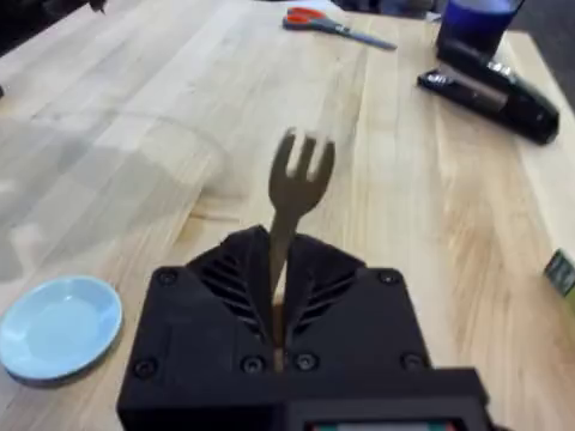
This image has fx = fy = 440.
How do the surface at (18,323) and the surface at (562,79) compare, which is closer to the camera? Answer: the surface at (18,323)
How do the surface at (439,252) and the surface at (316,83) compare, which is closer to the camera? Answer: the surface at (439,252)
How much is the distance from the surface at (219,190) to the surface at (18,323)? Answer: 19.8 centimeters
